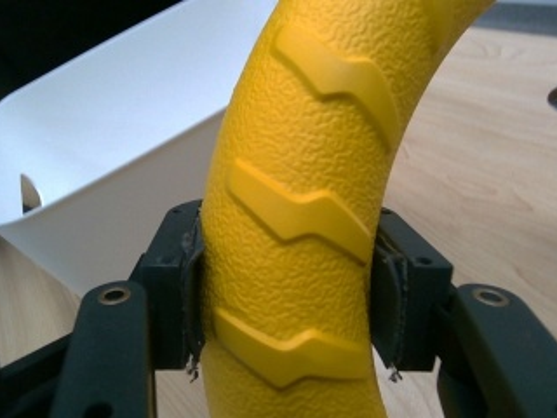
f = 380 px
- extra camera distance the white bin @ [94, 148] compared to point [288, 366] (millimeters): 254
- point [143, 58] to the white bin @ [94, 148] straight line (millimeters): 91
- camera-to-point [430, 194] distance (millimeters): 307
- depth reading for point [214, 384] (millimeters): 78
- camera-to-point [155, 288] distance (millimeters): 70
